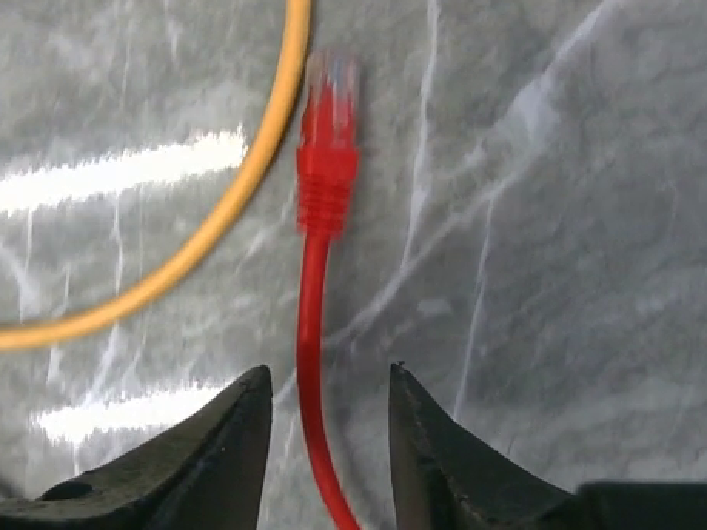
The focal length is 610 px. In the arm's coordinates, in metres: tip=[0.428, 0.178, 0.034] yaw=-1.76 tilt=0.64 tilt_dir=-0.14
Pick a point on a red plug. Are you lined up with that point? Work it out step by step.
Red plug: pixel (328, 153)
Spot straight below the gripper: (329, 373)
Gap right in the picture ≈ 0.001 m
Gap up in the picture ≈ 0.055 m
Picture right, in the arm's axes = (cos(yaw), sin(yaw)) = (cos(-1.76), sin(-1.76)) = (-0.188, -0.982)
Picture up, in the arm's axes = (-sin(yaw), cos(yaw)) = (0.982, -0.188)
Move = gap right × picture right + gap up × picture up = 0.001 × (-0.188, -0.982) + 0.055 × (0.982, -0.188) = (0.054, -0.011) m
Goal = tip + move = (0.428, 0.178) + (0.054, -0.011) = (0.482, 0.167) m
Distance to move = √(0.054² + (-0.011)²) = 0.055 m
Lined up (within 0.02 m)? 0.055 ≥ 0.02, so no
